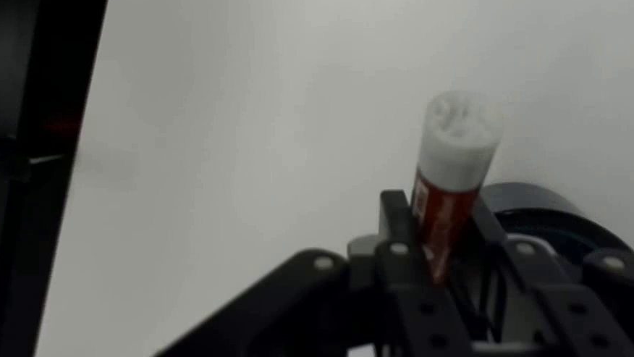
Prompt: Tell me how far into the scene the surface at 16,122 sits, measured from the camera. I need it in m. Just the number.
Response: 0.368

Prompt: Give the depth of the marker at 449,195 relative to the camera. I need it in m. Just the number.
Response: 0.128

Prompt: I want the one farther from the camera, the surface at 561,132 or the surface at 148,314.
Response: surface at 148,314

Prompt: I'm trying to tell which is farther from the camera, the surface at 420,3 or the surface at 475,184.
Response: surface at 420,3

Prompt: ok so the surface at 517,32 and the surface at 53,324, which one is further away from the camera in this shot
Response: surface at 53,324

Prompt: Could you work out the distance between the surface at 475,184 and the marker at 449,195, in m? Just the number.
Response: 0.007

Prompt: Next, the distance between the surface at 53,324 and the surface at 16,122. I need it in m. Just the number.
Response: 0.152

